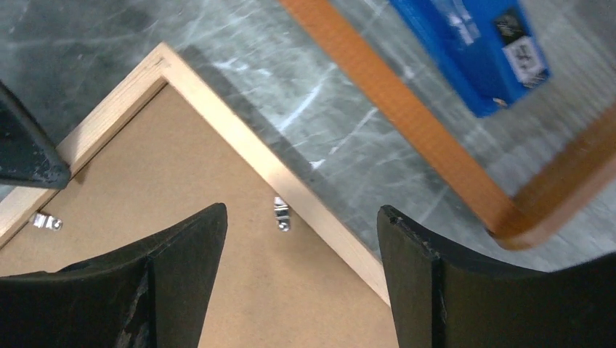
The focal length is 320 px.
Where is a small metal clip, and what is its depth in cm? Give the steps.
Position in the image: (281, 206)
Edge pixels: (280, 197), (283, 231)
Size in pixels = sqrt((283 - 280)^2 + (231 - 197)^2) = 34 px
True size: about 2.1 cm
Distance = focal length * true size / size in pixels = 320 * 2.1 / 34 = 19.8 cm
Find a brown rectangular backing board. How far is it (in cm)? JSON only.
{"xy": [291, 301], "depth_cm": 20.0}
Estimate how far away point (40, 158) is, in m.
0.169
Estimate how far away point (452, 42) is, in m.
0.165
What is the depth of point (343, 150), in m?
0.206
